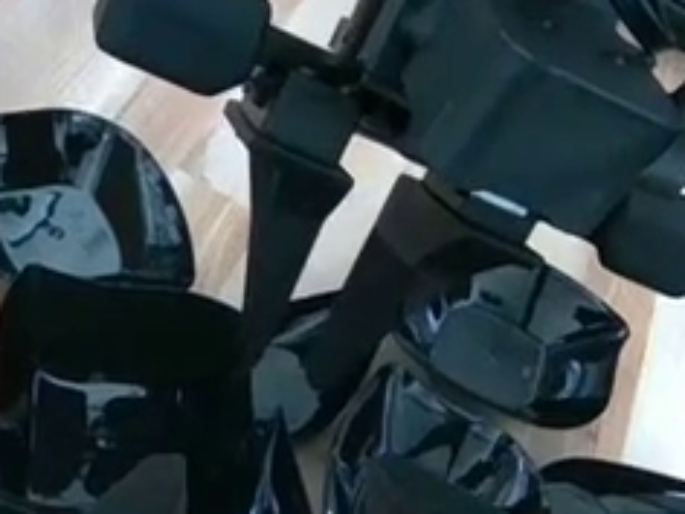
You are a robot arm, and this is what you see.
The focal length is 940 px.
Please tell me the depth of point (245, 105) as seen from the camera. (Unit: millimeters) Around 282 millimeters.
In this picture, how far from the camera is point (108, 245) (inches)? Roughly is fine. Around 13 inches.
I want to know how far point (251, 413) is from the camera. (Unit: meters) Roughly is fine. Around 0.32 meters.
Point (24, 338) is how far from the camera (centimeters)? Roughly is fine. Around 29 centimeters.
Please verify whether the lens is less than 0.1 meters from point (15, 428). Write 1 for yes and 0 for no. 0
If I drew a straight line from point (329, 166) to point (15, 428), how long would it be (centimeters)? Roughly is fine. Around 13 centimeters.
